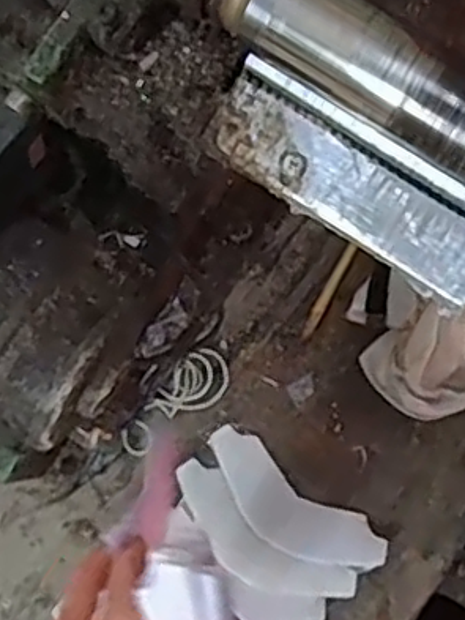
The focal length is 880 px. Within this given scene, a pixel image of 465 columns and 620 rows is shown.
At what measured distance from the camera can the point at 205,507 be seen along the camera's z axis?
1.722ft

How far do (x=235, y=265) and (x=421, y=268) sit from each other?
0.715ft

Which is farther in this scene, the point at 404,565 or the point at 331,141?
the point at 404,565

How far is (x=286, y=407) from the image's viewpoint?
53.1 cm

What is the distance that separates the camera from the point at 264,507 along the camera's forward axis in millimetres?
521

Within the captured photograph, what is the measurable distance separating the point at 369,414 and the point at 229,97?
25.3cm

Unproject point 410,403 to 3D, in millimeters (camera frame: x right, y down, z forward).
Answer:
(105, 54, 522)

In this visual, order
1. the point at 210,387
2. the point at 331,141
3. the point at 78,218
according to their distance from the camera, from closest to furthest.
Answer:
the point at 331,141 < the point at 78,218 < the point at 210,387

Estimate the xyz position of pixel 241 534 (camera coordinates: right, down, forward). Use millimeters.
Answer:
(6, 127, 518)

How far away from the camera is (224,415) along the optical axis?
53.2cm

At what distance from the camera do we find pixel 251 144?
0.34 metres

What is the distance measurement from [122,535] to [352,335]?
0.21 metres

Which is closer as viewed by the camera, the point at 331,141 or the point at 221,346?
the point at 331,141

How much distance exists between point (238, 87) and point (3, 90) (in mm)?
99

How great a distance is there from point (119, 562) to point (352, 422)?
0.20 metres

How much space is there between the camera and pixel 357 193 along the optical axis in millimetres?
332

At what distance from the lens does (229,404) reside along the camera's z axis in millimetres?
532

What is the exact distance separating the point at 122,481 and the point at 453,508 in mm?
191

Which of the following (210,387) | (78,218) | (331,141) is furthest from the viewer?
(210,387)

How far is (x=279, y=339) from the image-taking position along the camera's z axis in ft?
1.76

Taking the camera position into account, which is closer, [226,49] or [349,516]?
[226,49]

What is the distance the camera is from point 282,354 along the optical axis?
1.755ft

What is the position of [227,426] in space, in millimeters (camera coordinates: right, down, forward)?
(-3, 69, 532)
